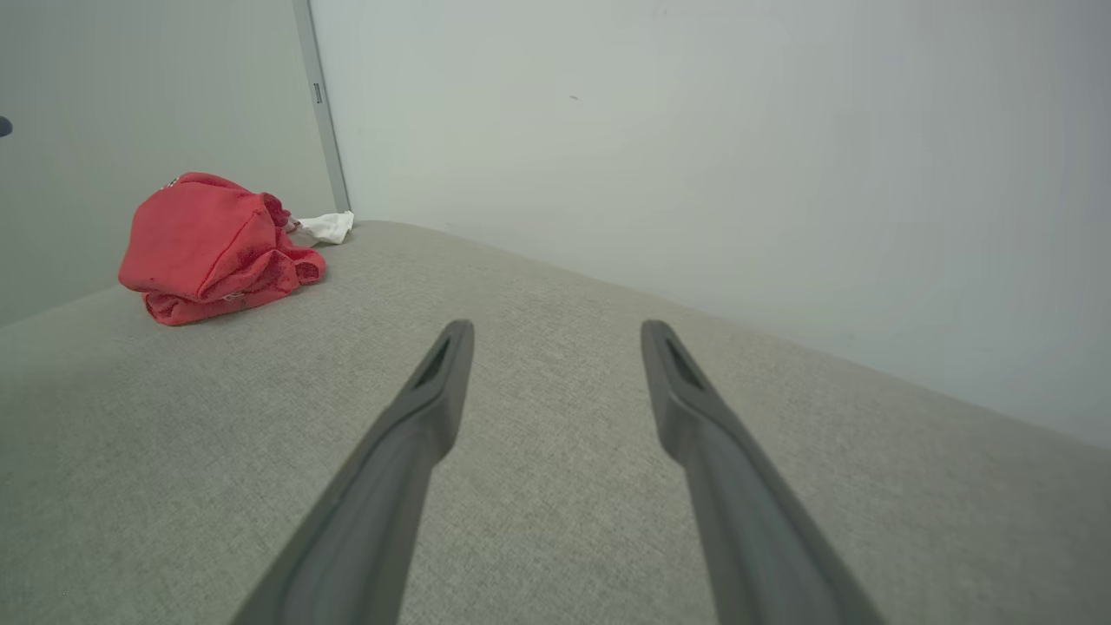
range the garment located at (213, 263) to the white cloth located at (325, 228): 18.1 centimetres
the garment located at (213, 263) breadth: 14.3 centimetres
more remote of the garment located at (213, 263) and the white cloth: The white cloth
